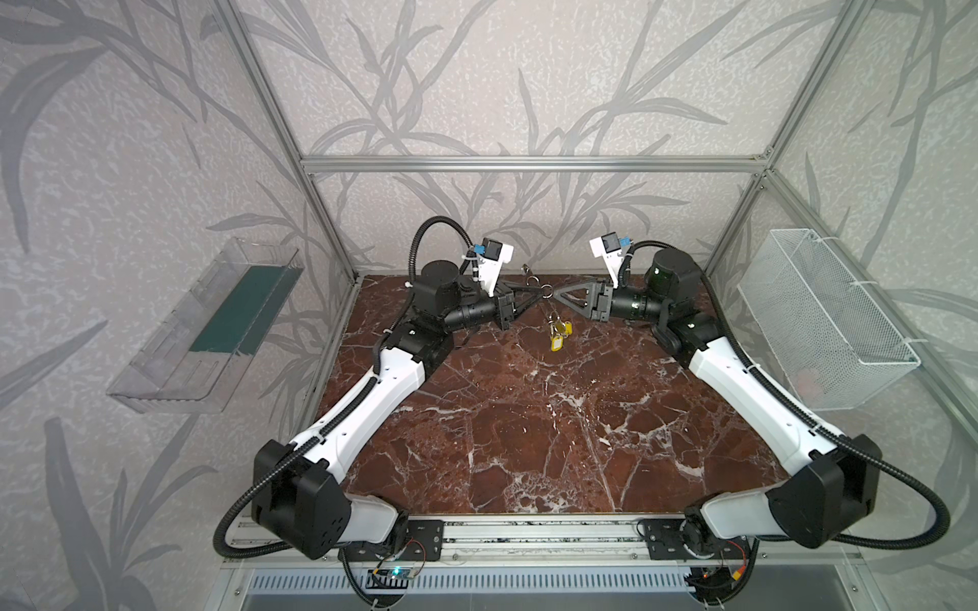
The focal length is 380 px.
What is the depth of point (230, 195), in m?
0.77
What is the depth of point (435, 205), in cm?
108.9
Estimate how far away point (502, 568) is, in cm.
72.5
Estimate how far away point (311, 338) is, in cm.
105.8
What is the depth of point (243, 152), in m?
0.80
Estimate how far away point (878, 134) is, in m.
0.71
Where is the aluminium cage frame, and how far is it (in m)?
(962, 387), 0.565 m
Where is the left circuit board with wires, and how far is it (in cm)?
(409, 560), 72.3 cm
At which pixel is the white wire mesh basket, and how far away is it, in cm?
(828, 355), 79.0 cm
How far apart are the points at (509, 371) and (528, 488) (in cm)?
29.4
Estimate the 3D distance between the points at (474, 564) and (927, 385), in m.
0.83
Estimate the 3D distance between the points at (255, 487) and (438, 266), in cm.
34.5
